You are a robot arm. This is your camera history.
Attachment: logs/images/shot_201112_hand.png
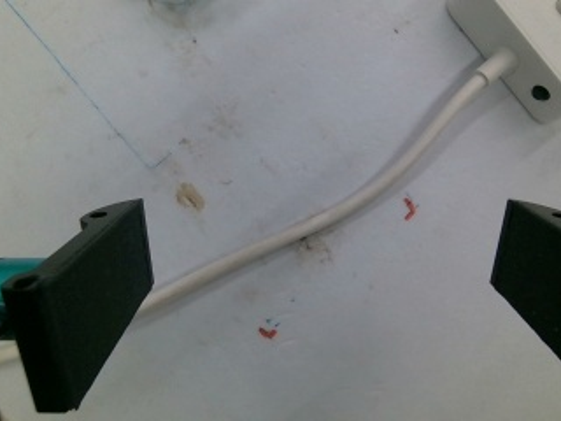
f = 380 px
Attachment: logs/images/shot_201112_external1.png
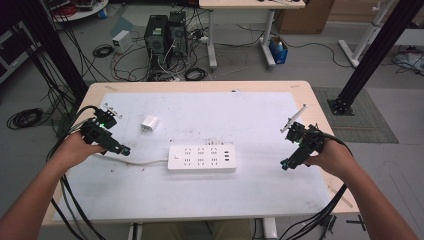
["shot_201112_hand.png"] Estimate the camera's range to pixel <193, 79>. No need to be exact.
The camera is 20 centimeters from pixel <193, 79>.
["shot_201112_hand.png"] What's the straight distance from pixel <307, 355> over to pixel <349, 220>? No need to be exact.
Straight line: 7 centimeters.
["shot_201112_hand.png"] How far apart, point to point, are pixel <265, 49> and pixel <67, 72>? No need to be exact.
The distance is about 10 centimeters.
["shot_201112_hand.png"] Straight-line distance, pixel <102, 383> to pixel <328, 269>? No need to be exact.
Best guess: 13 centimeters.
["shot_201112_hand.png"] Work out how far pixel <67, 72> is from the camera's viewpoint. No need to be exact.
Estimated at 20 centimeters.
